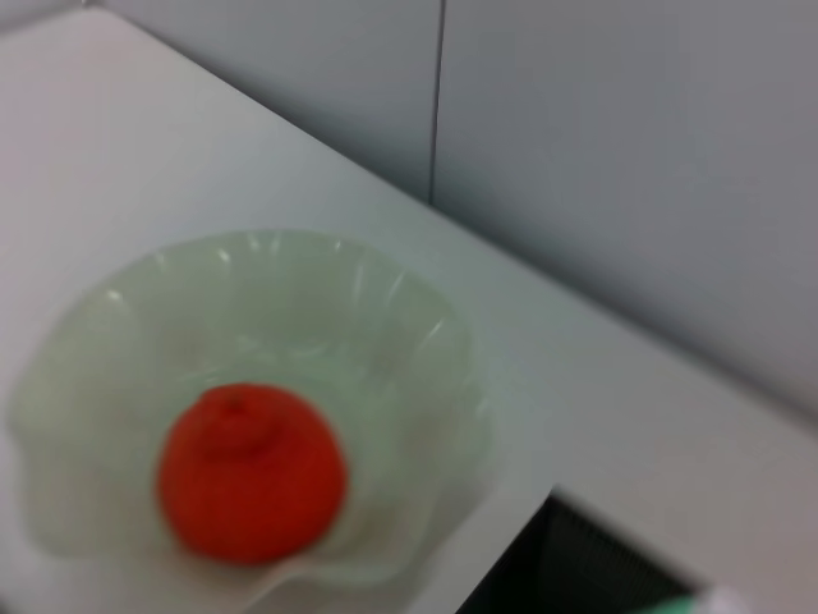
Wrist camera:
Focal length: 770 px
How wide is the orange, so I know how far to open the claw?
About 0.083 m across.
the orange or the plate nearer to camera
Going with the orange.
